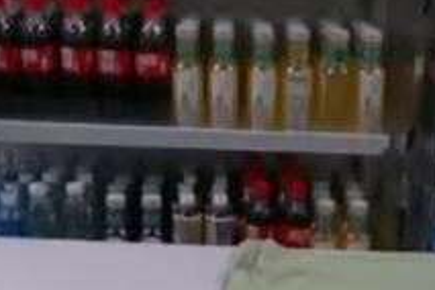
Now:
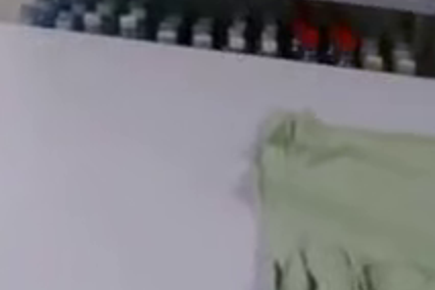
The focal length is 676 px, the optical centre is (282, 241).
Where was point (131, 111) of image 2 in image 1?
out of view
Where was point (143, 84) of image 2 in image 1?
out of view
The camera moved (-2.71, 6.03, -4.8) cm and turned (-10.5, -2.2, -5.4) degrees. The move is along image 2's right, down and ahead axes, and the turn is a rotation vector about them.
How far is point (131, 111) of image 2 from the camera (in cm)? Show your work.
In image 1: out of view, so can't triangulate
Depth by eye ~ 46.4 cm
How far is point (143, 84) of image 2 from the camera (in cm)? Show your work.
In image 1: out of view, so can't triangulate
Depth by eye ~ 50.9 cm
